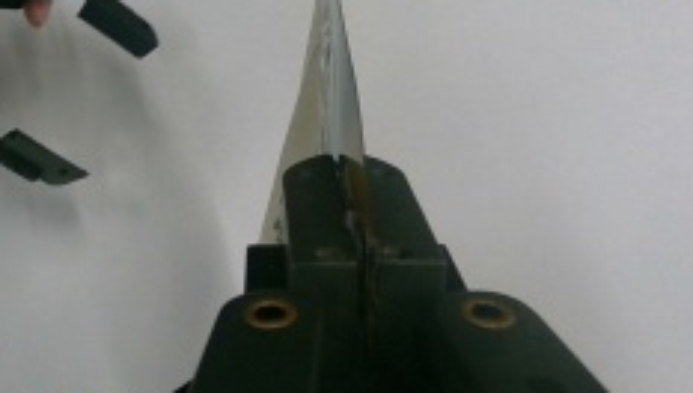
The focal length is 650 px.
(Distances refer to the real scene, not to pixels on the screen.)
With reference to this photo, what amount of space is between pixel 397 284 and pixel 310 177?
0.039 metres

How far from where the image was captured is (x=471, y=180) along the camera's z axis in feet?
1.180

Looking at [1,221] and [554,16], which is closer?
[1,221]

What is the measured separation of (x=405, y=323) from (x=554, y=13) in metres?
0.390

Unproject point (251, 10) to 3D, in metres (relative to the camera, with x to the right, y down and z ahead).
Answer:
(-0.060, -0.116, 0.395)

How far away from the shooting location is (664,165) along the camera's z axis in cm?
38.2

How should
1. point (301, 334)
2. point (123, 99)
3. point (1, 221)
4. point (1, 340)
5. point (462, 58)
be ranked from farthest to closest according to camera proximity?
point (462, 58) > point (123, 99) > point (1, 221) > point (1, 340) > point (301, 334)

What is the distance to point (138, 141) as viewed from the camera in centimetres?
34.2

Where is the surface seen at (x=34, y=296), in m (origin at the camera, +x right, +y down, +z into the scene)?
(-0.149, 0.048, 0.297)

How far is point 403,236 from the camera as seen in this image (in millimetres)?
88

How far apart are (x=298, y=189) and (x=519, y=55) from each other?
1.078ft

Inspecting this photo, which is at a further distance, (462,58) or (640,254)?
(462,58)

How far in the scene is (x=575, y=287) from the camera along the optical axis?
0.339 m

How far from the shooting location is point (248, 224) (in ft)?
1.080

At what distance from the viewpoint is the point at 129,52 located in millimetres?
334

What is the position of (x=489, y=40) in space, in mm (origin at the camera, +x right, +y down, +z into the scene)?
(88, -97, 409)

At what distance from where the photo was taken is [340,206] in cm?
10.0

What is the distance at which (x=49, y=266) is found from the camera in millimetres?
304

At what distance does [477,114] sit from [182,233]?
0.181 m

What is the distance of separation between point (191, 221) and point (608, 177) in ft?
0.753

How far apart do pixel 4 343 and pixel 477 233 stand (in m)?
0.237

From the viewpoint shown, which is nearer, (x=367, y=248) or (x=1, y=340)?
(x=367, y=248)

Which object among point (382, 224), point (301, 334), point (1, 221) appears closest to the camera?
point (301, 334)
